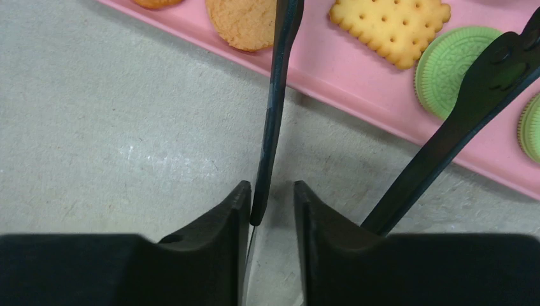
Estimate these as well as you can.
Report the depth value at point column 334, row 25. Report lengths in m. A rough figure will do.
0.13 m

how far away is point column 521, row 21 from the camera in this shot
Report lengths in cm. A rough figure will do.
13 cm

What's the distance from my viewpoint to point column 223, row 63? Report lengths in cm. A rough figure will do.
15 cm

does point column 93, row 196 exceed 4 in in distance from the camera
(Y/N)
Y

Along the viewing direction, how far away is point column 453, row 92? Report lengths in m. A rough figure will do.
0.13 m

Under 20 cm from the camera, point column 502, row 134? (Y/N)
Y

